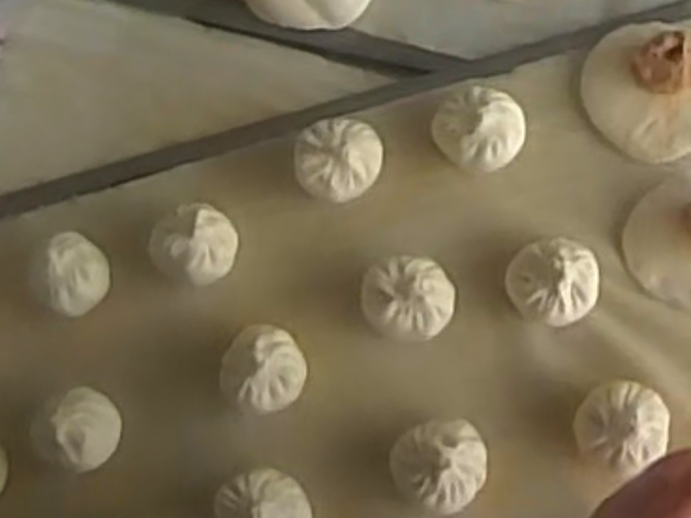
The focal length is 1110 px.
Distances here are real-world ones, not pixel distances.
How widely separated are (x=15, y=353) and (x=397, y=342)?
25.3cm

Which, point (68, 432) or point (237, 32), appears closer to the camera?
point (68, 432)

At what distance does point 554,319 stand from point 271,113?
241mm

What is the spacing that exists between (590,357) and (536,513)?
4.07 inches

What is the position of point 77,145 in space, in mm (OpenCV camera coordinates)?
(-190, -81, 780)

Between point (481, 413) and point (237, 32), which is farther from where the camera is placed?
point (237, 32)

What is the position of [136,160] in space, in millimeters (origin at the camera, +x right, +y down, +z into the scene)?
(-147, -69, 771)

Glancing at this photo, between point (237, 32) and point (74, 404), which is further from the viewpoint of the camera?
point (237, 32)

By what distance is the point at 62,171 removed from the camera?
77.8 centimetres

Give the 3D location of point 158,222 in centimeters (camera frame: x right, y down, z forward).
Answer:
(-12.5, -2.5, 73.6)

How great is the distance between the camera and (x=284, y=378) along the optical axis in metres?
0.687

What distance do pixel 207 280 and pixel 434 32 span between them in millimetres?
233

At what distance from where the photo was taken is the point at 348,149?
715mm

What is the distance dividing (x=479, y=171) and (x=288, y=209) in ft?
0.414

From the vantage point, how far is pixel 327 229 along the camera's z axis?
725mm

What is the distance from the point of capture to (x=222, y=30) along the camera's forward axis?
2.574 feet

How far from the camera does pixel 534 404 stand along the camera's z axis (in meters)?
0.706

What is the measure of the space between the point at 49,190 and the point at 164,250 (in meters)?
0.110

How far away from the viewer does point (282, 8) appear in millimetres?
774

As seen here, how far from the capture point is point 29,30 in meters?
0.800

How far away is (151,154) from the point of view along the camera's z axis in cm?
77.3
